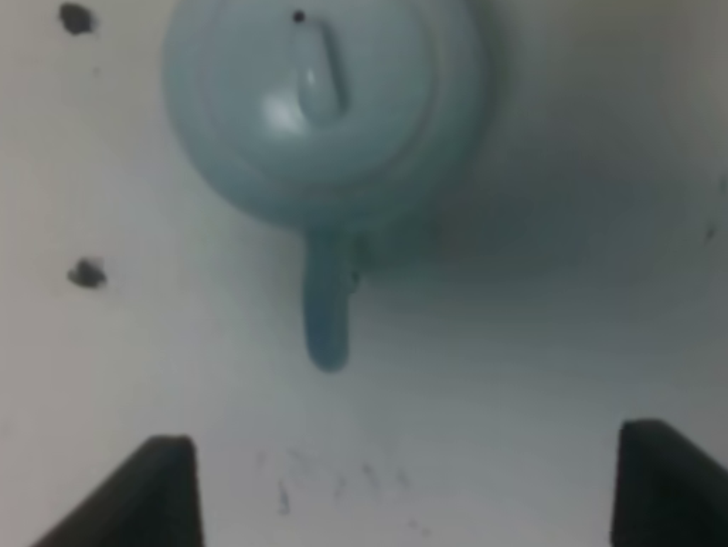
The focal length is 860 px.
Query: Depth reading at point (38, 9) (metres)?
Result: 0.237 metres
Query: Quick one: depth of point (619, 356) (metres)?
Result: 0.252 metres
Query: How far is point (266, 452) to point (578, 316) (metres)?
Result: 0.099 metres
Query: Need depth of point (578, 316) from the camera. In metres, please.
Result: 0.251 metres
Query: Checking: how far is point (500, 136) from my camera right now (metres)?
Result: 0.243 metres
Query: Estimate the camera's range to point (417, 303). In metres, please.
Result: 0.250 metres
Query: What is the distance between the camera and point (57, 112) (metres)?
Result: 0.241 metres
